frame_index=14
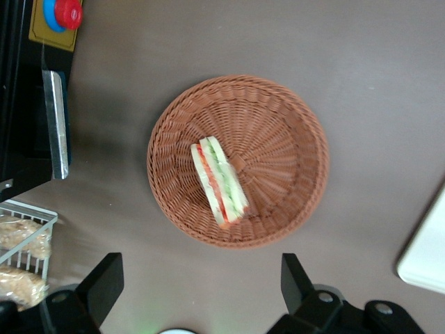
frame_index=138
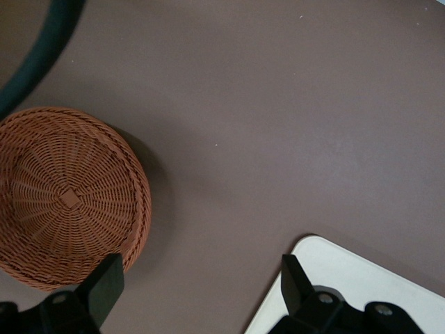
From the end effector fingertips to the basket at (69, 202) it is 372 millimeters.
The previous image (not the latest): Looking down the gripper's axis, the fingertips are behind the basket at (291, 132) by 305 millimeters.
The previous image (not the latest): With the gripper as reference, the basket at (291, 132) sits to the right.
